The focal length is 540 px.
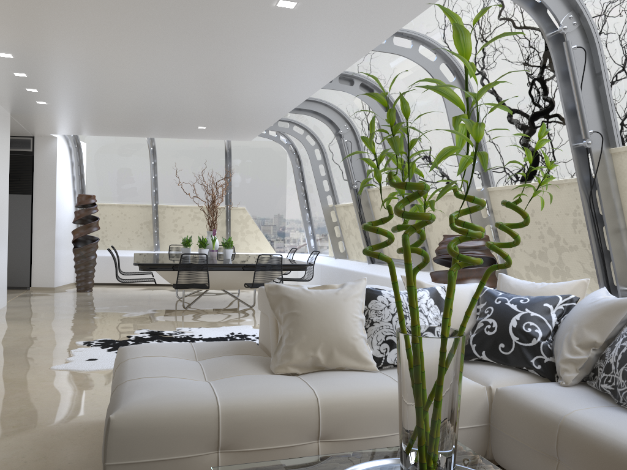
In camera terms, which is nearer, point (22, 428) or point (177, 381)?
point (177, 381)

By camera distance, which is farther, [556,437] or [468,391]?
[468,391]

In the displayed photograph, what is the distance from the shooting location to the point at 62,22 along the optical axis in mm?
4478

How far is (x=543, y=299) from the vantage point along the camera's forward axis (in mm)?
3127

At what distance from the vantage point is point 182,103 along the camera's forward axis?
724 centimetres

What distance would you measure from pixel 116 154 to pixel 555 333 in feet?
33.2

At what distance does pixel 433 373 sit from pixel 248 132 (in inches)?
323

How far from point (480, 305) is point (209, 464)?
73.3 inches

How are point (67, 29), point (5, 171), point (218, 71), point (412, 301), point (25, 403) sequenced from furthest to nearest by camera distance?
point (5, 171) → point (218, 71) → point (67, 29) → point (25, 403) → point (412, 301)

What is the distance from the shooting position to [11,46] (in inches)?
200

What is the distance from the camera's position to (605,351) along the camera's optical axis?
8.65 ft

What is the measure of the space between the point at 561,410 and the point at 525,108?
3.38 metres

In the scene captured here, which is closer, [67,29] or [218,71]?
[67,29]

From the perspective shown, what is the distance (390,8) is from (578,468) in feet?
10.6

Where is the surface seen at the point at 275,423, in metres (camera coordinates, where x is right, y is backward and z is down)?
(-0.17, -2.42, 0.84)

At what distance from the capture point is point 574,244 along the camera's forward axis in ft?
15.8

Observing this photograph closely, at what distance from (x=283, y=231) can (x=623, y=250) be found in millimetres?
8318

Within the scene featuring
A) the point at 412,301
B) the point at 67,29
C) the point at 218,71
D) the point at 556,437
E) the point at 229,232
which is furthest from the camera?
the point at 229,232

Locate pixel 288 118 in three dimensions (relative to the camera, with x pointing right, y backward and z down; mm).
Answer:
(-444, -9714, -2087)

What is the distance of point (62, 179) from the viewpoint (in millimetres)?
10587

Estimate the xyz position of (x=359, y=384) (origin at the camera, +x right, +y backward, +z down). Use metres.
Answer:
(0.23, -2.68, 0.74)

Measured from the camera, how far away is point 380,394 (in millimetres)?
2616

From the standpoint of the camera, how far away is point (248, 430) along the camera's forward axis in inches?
93.7
